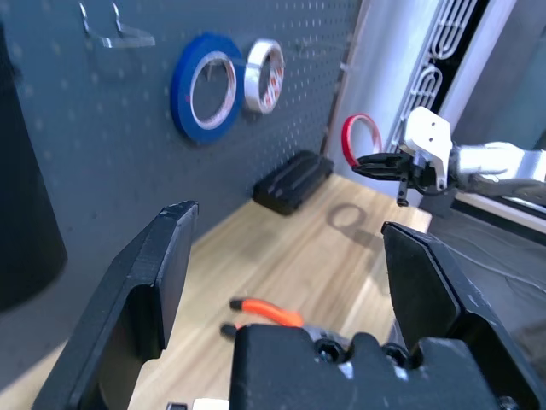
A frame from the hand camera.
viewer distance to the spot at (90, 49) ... 24.5 cm
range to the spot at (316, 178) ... 63.1 cm
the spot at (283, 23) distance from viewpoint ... 44.5 cm
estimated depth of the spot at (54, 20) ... 22.1 cm
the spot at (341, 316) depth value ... 41.8 cm
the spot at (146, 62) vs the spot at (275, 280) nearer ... the spot at (146, 62)
